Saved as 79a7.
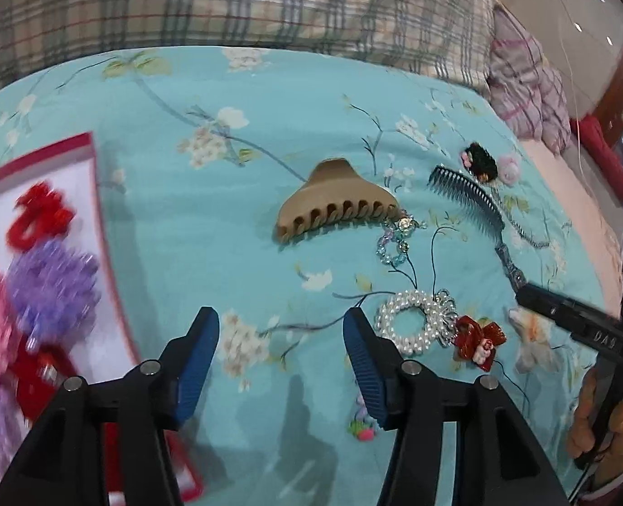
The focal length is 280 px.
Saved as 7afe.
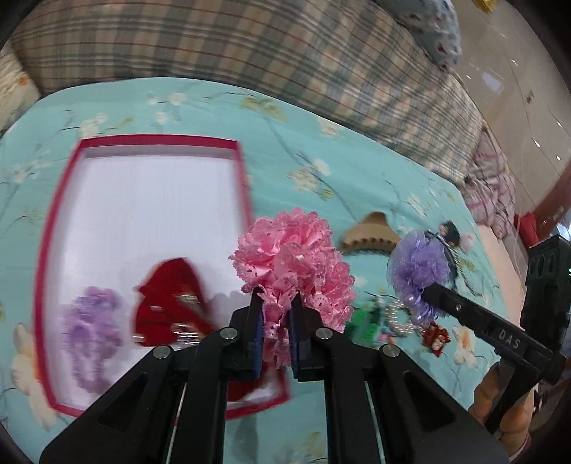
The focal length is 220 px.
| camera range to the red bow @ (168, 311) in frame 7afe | 6 inches |
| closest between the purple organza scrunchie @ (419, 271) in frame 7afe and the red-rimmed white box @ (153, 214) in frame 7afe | the purple organza scrunchie |
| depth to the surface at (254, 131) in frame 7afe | 11 inches |
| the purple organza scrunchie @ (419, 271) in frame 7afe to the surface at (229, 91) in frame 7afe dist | 14 inches |
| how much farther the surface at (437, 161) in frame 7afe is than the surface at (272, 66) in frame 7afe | 10 inches |
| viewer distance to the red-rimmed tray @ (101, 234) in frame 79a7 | 6 inches |
